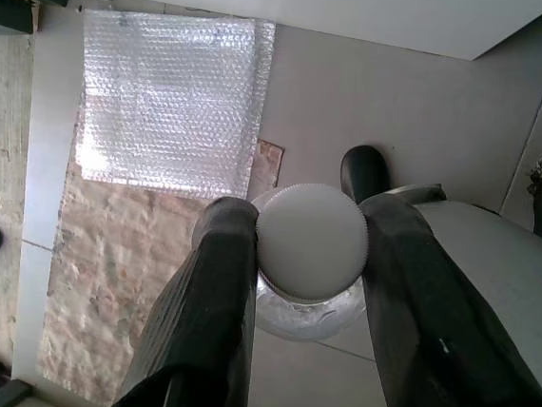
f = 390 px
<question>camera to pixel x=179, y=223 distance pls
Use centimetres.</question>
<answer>69.8</answer>
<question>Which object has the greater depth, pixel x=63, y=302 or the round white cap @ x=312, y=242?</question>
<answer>pixel x=63, y=302</answer>
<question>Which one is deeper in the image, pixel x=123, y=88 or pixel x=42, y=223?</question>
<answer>pixel x=42, y=223</answer>
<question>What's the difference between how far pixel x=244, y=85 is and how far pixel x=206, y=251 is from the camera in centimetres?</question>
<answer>54.0</answer>
